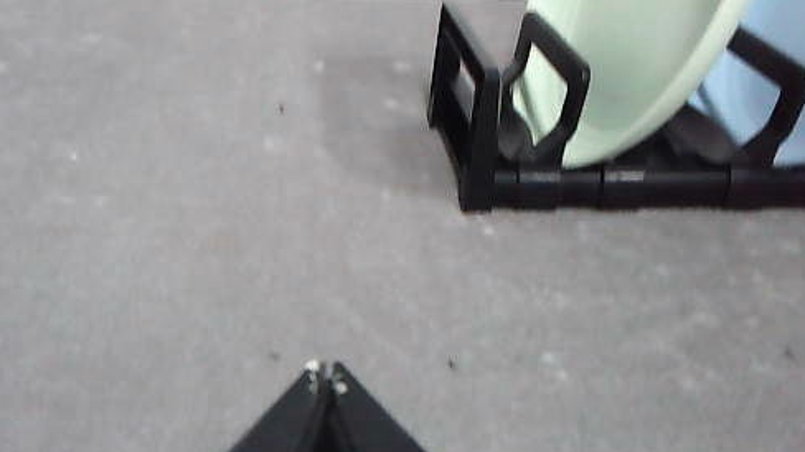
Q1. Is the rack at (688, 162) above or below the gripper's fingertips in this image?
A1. above

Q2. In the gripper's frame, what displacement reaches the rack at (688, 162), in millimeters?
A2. right 211 mm, down 41 mm, forward 311 mm

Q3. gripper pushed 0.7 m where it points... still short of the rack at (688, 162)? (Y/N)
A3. N

